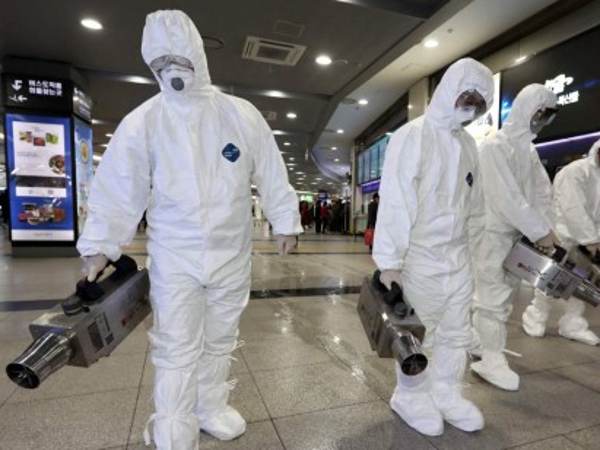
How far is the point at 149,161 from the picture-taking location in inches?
60.5

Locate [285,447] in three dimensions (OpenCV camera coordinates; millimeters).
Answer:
(-54, 935, 1646)

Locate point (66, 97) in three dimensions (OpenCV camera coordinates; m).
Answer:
(-4.14, -2.29, 7.80)

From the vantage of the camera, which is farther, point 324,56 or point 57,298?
point 324,56

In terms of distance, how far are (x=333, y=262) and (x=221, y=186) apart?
240 inches

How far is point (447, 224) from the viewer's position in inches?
65.8

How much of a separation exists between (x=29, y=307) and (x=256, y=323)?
220cm

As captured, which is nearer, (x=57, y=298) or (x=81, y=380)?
(x=81, y=380)

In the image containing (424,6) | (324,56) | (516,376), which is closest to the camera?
(516,376)

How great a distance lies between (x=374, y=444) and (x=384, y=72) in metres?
6.82

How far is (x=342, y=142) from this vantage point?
47.4ft

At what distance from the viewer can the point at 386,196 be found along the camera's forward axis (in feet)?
5.54

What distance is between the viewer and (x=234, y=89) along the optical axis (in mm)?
8762

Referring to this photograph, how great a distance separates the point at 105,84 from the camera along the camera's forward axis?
8.82m

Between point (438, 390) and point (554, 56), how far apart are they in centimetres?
526

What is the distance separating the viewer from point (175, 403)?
4.72 feet

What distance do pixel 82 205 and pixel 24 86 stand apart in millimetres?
2217

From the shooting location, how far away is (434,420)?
168cm

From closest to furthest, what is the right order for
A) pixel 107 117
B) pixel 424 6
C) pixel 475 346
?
1. pixel 475 346
2. pixel 424 6
3. pixel 107 117

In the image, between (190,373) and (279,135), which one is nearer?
(190,373)

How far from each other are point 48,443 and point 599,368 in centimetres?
302

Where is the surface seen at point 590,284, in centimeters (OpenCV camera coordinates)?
(184, 38, 227)

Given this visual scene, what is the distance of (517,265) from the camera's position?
2.16m
